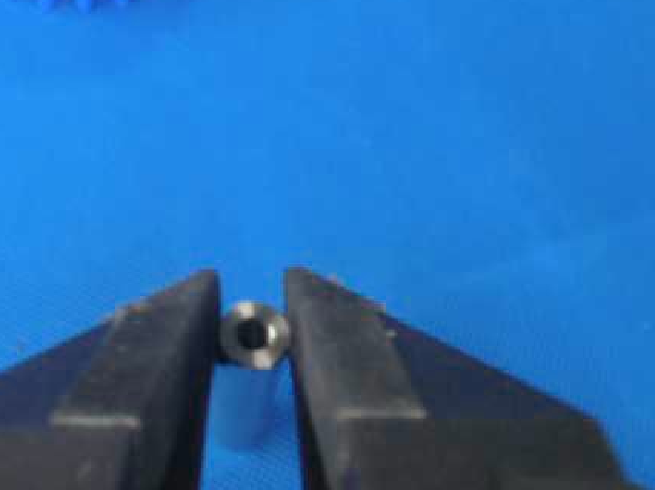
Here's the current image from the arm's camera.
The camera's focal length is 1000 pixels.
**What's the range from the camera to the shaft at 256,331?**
approx. 14.5 cm

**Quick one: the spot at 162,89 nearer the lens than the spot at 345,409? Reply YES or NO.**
NO

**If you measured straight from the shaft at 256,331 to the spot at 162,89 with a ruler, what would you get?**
approx. 10.8 cm

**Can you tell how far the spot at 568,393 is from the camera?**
approx. 21.0 cm

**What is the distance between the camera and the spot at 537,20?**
approx. 26.1 cm

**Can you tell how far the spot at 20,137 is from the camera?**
approx. 22.5 cm

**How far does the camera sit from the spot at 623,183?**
approx. 23.9 cm

